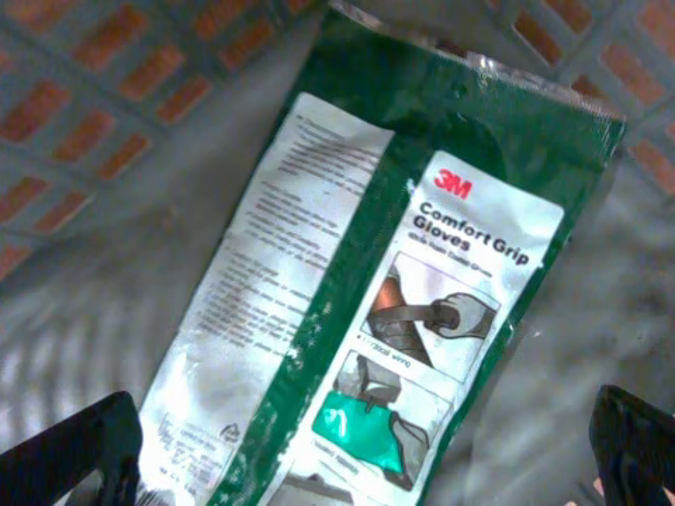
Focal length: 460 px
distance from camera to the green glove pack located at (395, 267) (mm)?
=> 198 mm
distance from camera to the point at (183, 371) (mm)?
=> 214 mm
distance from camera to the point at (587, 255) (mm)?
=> 198 mm
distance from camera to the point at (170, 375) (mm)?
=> 215 mm
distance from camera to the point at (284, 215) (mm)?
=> 208 mm
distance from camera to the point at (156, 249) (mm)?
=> 227 mm
